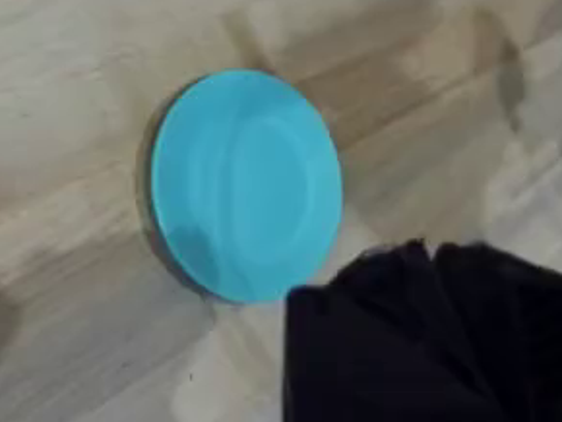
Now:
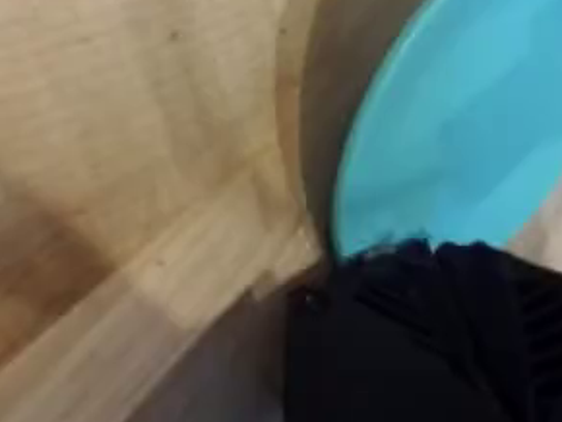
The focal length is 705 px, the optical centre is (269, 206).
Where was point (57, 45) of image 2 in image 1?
out of view
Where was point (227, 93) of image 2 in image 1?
[63, 143]
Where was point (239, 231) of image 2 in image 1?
[73, 212]
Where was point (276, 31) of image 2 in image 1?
[99, 114]
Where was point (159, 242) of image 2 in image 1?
[16, 208]
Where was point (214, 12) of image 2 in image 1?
[53, 105]
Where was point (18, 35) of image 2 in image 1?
out of view
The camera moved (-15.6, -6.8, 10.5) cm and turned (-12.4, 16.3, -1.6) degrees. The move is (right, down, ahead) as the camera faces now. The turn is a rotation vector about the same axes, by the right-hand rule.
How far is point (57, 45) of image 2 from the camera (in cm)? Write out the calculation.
Same point in image 1: out of view, so can't triangulate
Depth ≈ 11.0 cm
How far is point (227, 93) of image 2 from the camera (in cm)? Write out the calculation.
Same point in image 1: (63, 143)
Lens distortion: small
Without the rotation = (63, 143) rotated by (12.4, -16.3, 1.6) degrees = (-195, -49)
Shift in x = -195 − 227 = -422 px
Pixels from centre = -195 − 269 = -464 px
Depth = (focal length × move right − pixels from centre × move ahead) ÷ shift = (705 × (-15.6) − (-464) × 10.5) ÷ (-422) = (-10998 − (-4872)) ÷ (-422) = -6126 ÷ (-422) = 14.5 cm
